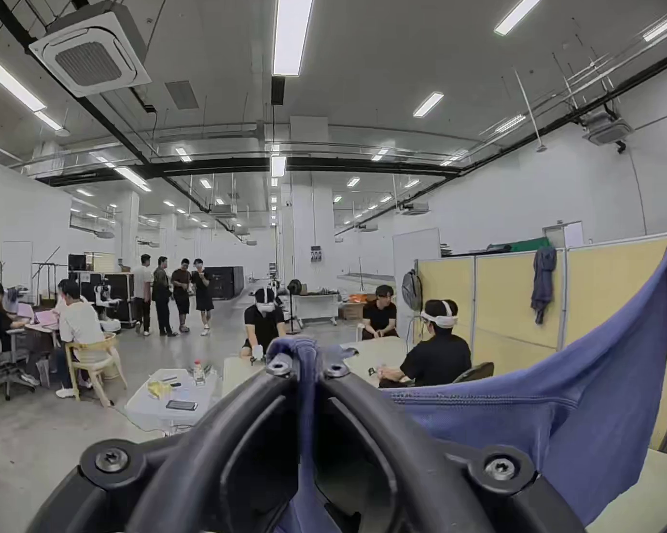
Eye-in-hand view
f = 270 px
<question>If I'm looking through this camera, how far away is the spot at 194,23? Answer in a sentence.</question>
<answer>The z-distance from the camera to the spot at 194,23 is 2.8 m.</answer>
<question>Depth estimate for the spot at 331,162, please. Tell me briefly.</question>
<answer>The spot at 331,162 is at a depth of 5.9 m.</answer>
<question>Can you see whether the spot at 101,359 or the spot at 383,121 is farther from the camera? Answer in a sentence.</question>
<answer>Measured from the camera, the farther of the spot at 101,359 and the spot at 383,121 is the spot at 383,121.</answer>
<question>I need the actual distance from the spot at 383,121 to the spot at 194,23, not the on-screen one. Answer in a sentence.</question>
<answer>The actual distance between the spot at 383,121 and the spot at 194,23 is close to 5.5 m.</answer>
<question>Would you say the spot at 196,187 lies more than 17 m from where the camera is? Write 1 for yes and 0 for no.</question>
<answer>0</answer>
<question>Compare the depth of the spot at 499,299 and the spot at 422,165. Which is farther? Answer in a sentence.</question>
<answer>Between the spot at 422,165 and the spot at 499,299, the one that lies farther from the camera is the spot at 422,165.</answer>
